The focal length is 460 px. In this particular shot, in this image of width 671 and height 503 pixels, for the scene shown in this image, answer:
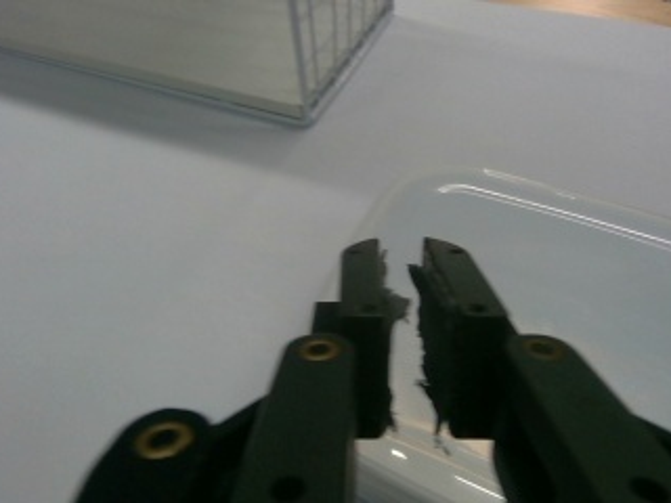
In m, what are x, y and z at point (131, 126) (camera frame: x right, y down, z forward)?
(-0.130, -0.080, 0.298)

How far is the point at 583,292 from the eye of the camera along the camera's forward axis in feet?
0.675

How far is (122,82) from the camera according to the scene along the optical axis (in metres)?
0.326

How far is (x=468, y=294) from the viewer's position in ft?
0.263

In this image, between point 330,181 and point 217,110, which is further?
point 217,110

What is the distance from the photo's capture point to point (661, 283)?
0.204m

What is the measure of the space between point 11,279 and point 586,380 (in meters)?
0.257

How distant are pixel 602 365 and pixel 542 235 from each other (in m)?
0.069

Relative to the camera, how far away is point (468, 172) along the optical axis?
0.828 ft

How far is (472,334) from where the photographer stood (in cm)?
7.5

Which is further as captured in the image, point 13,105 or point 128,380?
point 13,105

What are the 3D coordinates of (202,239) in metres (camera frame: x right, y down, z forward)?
(-0.068, -0.006, 0.238)

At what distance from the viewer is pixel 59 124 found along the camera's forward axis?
303mm

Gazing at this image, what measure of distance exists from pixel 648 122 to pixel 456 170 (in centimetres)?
13.1

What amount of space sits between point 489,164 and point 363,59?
0.133 meters

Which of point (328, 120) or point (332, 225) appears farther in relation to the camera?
point (328, 120)

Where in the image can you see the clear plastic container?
(598, 292)

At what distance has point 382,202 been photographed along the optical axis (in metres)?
0.242
